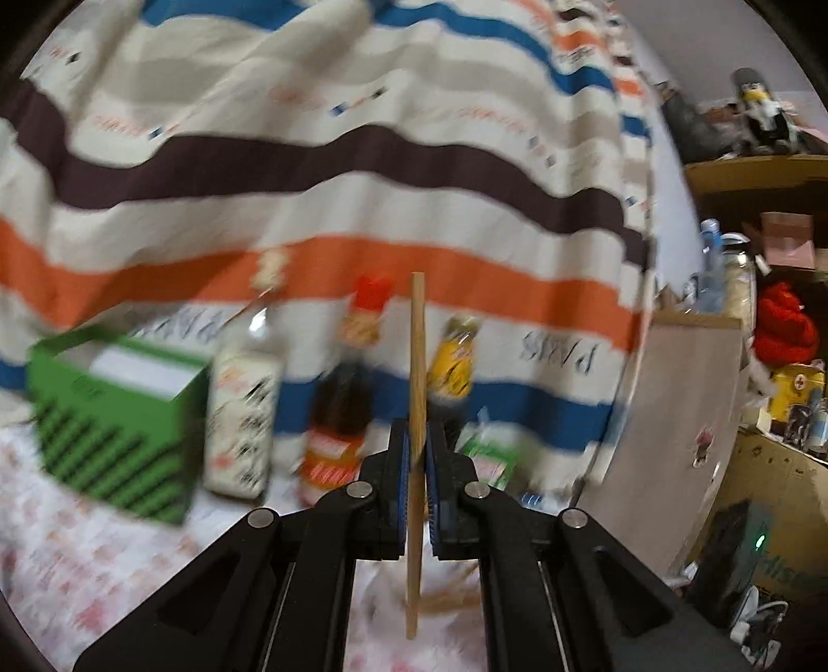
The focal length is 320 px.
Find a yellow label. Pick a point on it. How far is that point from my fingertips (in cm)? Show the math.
Where the fingertips would meet: pixel (411, 427), depth ≈ 13.1 cm
Yellow label: pixel (449, 374), depth ≈ 31.9 cm
Forward = object depth − fingertip depth = 31.9 − 13.1 = 18.8 cm
Right of the fingertips ≈ 3.9 cm
Down from the fingertips ≈ -0.5 cm
Total distance = √(forward² + right² + down²) = √(18.8² + 3.9² + (-0.5)²) = 19.2 cm
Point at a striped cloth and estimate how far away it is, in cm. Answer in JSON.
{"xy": [472, 143], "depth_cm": 29.9}
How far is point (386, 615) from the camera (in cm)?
23.2
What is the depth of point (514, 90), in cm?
30.2
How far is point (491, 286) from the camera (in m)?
0.352
